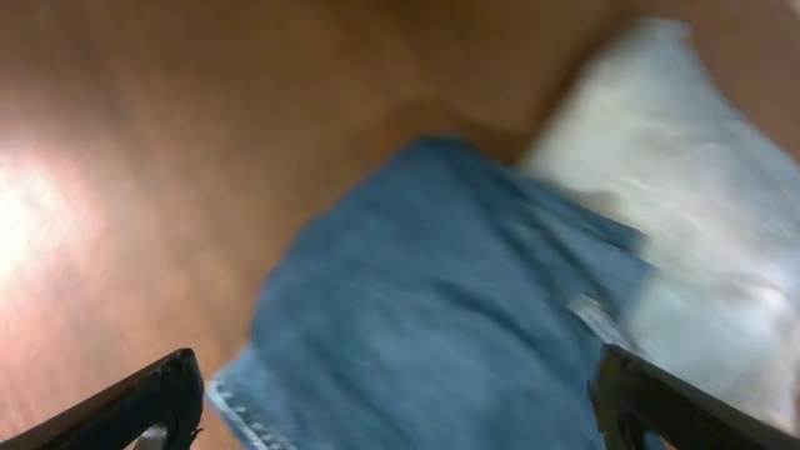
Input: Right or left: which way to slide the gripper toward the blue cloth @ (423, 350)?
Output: right
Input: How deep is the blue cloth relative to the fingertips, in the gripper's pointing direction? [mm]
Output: 120 mm
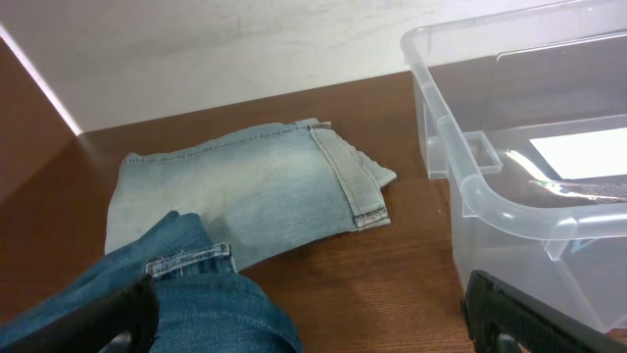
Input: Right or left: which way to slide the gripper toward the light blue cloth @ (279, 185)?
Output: left
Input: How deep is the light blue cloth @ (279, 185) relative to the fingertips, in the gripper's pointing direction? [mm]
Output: 229 mm
